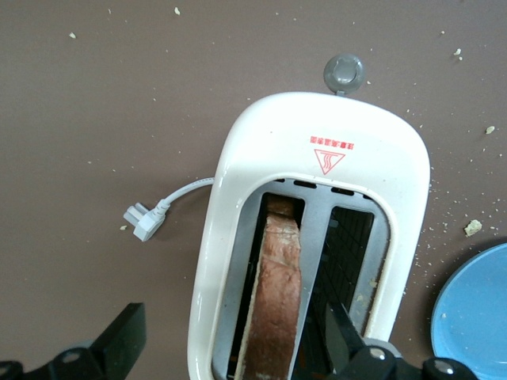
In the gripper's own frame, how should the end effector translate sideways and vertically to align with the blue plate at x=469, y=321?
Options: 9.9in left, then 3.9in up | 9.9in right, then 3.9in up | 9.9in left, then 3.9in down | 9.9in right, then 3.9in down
9.9in right, then 3.9in down
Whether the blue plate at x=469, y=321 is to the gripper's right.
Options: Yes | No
Yes
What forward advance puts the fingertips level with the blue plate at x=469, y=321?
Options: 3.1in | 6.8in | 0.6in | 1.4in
6.8in
